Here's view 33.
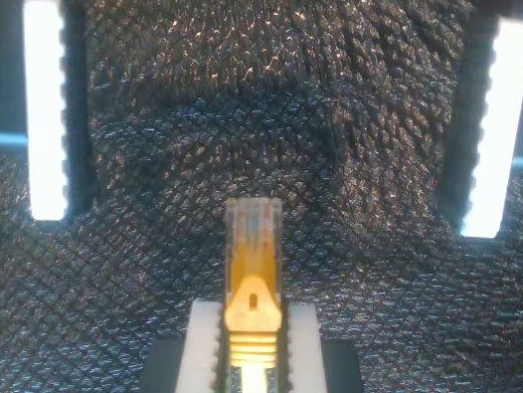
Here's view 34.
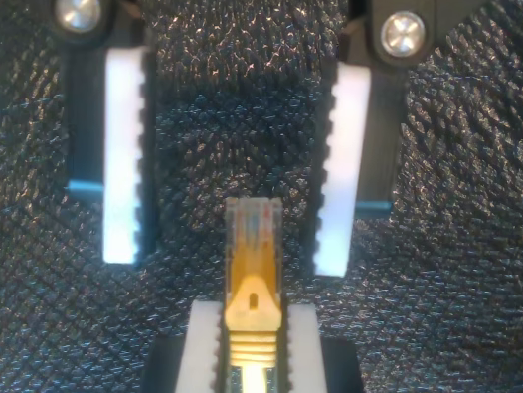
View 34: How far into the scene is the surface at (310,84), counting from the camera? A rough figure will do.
Around 0.42 m.

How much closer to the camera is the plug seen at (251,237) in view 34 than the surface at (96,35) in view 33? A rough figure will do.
0.31 m.

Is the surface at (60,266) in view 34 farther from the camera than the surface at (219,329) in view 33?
Yep.

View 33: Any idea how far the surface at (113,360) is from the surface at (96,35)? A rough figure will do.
Around 0.22 m.

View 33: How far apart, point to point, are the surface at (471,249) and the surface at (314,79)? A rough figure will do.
Around 0.16 m.

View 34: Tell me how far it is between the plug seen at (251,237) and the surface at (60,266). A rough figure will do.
Around 0.30 m.

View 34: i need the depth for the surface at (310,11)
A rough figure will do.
Around 0.43 m.

